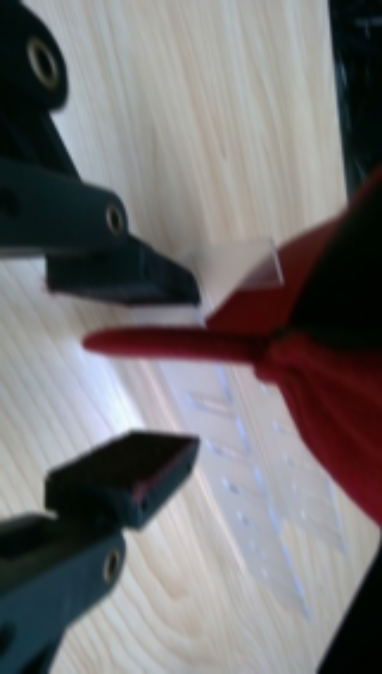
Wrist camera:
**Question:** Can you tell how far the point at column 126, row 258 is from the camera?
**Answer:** Approx. 2.9 in.

